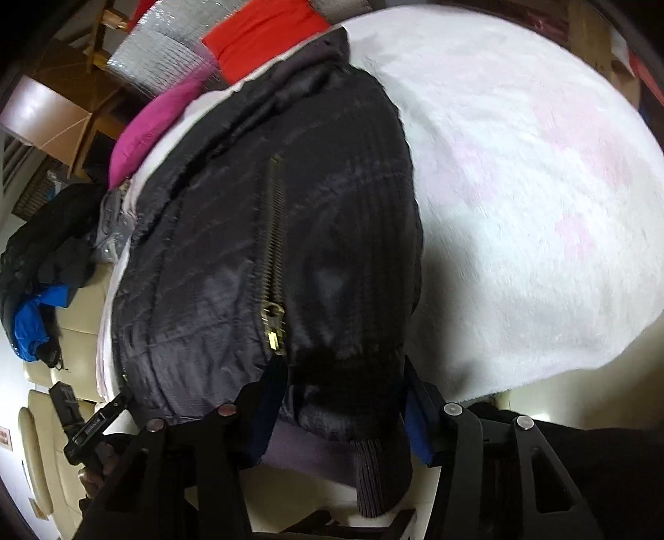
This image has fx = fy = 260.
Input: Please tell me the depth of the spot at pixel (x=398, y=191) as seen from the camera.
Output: 4.7 in
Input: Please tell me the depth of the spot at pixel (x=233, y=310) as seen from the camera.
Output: 5.9 in
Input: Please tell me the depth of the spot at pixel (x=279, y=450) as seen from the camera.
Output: 5.5 in
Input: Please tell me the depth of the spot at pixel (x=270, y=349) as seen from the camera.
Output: 5.0 in
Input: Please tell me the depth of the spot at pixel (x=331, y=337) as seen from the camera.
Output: 4.4 in
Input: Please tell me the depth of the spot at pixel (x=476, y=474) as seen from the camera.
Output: 1.7 in
